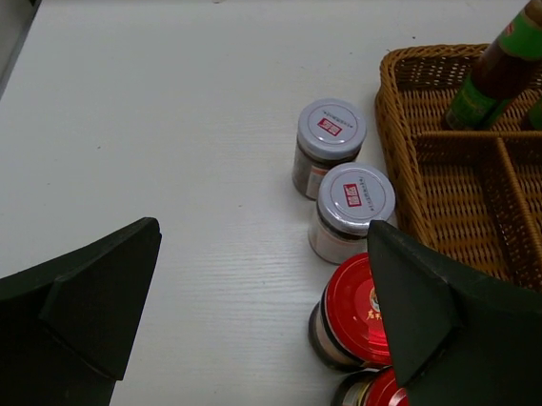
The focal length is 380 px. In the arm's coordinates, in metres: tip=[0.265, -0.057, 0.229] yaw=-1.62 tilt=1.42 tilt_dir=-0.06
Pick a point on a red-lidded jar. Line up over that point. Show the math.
Red-lidded jar: pixel (346, 334)
Where the gripper would land: (258, 327)
Gap right in the picture ≈ 0.050 m
Gap up in the picture ≈ -0.026 m
Picture right, in the arm's axes = (cos(yaw), sin(yaw)) = (cos(-1.62), sin(-1.62)) = (-0.049, -0.999)
Picture up, in the arm's axes = (-sin(yaw), cos(yaw)) = (0.999, -0.049)
Move = gap right × picture right + gap up × picture up = 0.050 × (-0.049, -0.999) + (-0.026) × (0.999, -0.049) = (-0.028, -0.049) m
New position = tip + move = (0.265, -0.057) + (-0.028, -0.049) = (0.237, -0.106) m
Length of the move = √((-0.028)² + (-0.049)²) = 0.056 m
Lined up already (within 0.02 m)? 0.056 ≥ 0.02, so no
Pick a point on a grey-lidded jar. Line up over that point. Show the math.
Grey-lidded jar: pixel (331, 133)
Where the gripper would land: (258, 327)
Gap right in the picture ≈ 0.060 m
Gap up in the picture ≈ 0.144 m
Picture right, in the arm's axes = (cos(yaw), sin(yaw)) = (cos(-1.62), sin(-1.62)) = (-0.049, -0.999)
Picture up, in the arm's axes = (-sin(yaw), cos(yaw)) = (0.999, -0.049)
Move = gap right × picture right + gap up × picture up = 0.060 × (-0.049, -0.999) + 0.144 × (0.999, -0.049) = (0.141, -0.067) m
New position = tip + move = (0.265, -0.057) + (0.141, -0.067) = (0.406, -0.124) m
Length of the move = √(0.141² + (-0.067)²) = 0.156 m
Lined up already (within 0.02 m)? 0.156 ≥ 0.02, so no
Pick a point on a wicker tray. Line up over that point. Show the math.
Wicker tray: pixel (494, 198)
Where the gripper would land: (258, 327)
Gap right in the picture ≈ 0.238 m
Gap up in the picture ≈ 0.123 m
Picture right, in the arm's axes = (cos(yaw), sin(yaw)) = (cos(-1.62), sin(-1.62)) = (-0.049, -0.999)
Picture up, in the arm's axes = (-sin(yaw), cos(yaw)) = (0.999, -0.049)
Move = gap right × picture right + gap up × picture up = 0.238 × (-0.049, -0.999) + 0.123 × (0.999, -0.049) = (0.111, -0.244) m
New position = tip + move = (0.265, -0.057) + (0.111, -0.244) = (0.376, -0.301) m
Length of the move = √(0.111² + (-0.244)²) = 0.268 m
Lined up already (within 0.02 m)? 0.268 ≥ 0.02, so no
